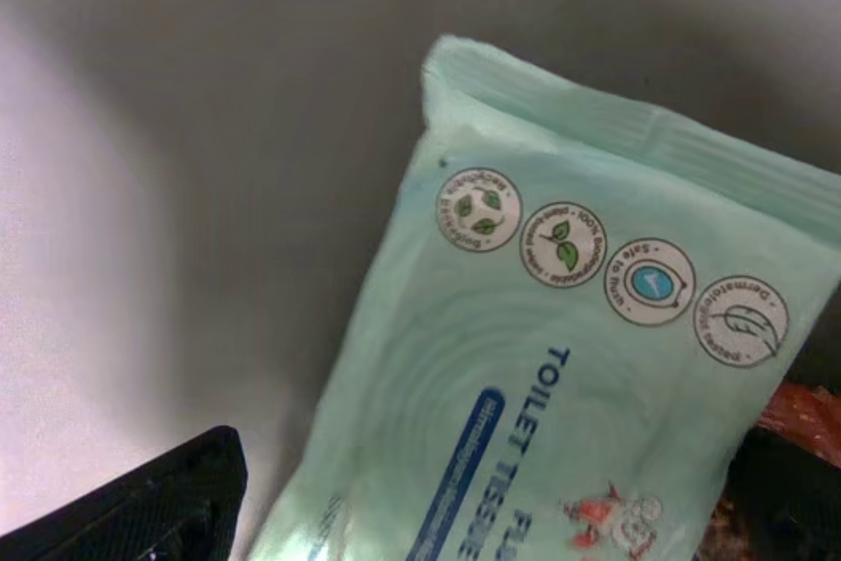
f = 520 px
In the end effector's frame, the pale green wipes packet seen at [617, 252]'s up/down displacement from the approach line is 4 cm up.
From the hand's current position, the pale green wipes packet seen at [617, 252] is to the right.
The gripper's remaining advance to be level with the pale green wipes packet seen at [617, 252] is 1 cm.
